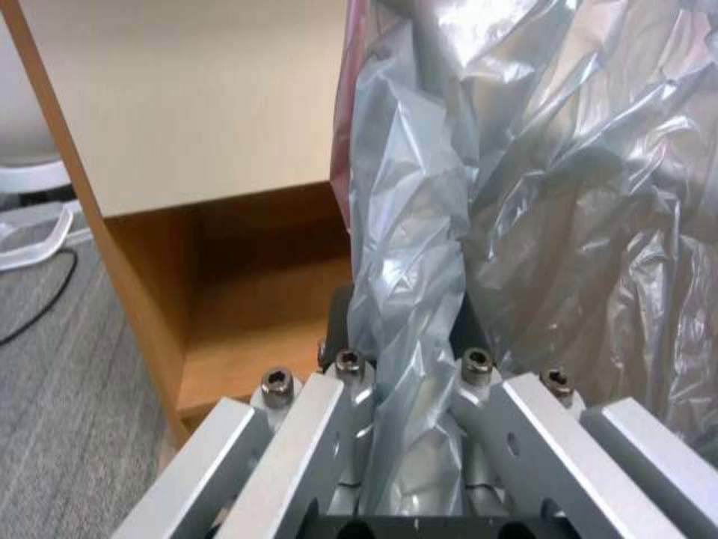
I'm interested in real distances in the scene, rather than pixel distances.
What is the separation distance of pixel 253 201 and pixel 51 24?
427 millimetres

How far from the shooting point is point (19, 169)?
821 millimetres

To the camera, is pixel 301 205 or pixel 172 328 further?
pixel 301 205

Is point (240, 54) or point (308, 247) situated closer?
point (240, 54)

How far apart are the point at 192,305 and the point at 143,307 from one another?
0.571 ft

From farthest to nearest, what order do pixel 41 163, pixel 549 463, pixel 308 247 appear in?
pixel 41 163
pixel 308 247
pixel 549 463

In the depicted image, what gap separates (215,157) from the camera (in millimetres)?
319

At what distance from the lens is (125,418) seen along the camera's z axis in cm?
52.4

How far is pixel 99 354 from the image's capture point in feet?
1.969

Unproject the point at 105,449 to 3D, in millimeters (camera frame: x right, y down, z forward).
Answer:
(-348, 186, 495)

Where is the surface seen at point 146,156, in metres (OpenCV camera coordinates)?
(-0.179, -0.070, 0.305)

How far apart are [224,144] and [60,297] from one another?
0.603 meters

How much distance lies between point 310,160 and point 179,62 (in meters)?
0.119

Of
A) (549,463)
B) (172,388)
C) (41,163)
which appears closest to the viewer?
(549,463)

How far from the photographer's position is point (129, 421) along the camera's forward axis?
0.522 metres

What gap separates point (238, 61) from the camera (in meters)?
0.287

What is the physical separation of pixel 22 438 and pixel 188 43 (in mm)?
515

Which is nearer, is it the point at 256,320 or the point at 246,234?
the point at 256,320

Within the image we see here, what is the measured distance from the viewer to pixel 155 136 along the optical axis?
0.299 metres

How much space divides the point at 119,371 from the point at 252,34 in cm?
49.5

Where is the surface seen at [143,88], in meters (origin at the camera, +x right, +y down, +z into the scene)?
(-0.167, -0.105, 0.281)

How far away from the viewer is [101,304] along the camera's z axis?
0.679 meters

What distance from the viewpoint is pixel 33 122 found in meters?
0.791
